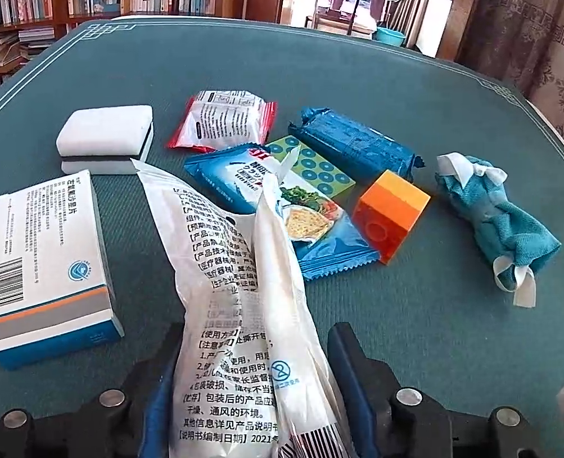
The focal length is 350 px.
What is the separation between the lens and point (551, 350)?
164 mm

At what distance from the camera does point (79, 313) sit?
0.123 metres

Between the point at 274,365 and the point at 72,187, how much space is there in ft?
0.502

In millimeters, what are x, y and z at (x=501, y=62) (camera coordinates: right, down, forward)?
(601, -455, 726)

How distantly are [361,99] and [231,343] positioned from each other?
0.986ft

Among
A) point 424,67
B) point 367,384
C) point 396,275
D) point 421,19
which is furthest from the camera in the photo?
point 421,19

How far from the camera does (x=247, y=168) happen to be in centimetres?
19.6

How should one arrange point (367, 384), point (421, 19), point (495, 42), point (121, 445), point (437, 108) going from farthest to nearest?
point (421, 19), point (495, 42), point (437, 108), point (367, 384), point (121, 445)

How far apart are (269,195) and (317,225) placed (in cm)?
5.6

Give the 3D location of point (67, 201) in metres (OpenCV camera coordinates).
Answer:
(-0.114, -0.016, 0.160)

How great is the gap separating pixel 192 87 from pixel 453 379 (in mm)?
305

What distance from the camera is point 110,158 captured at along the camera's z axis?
0.646 ft

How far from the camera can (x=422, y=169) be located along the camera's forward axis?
0.261 m

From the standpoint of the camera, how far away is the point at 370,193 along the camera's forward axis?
18.3cm

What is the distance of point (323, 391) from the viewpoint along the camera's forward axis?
8.4 cm

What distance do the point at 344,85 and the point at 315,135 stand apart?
0.489ft

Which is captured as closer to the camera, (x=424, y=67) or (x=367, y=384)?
(x=367, y=384)

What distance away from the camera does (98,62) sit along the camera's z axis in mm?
324

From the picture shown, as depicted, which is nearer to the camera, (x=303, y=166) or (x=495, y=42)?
(x=303, y=166)

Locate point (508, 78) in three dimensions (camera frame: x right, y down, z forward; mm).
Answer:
(624, -415, 735)

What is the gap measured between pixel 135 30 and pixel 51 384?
18.50 inches

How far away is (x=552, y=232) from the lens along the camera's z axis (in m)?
0.244

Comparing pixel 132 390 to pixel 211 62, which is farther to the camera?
pixel 211 62
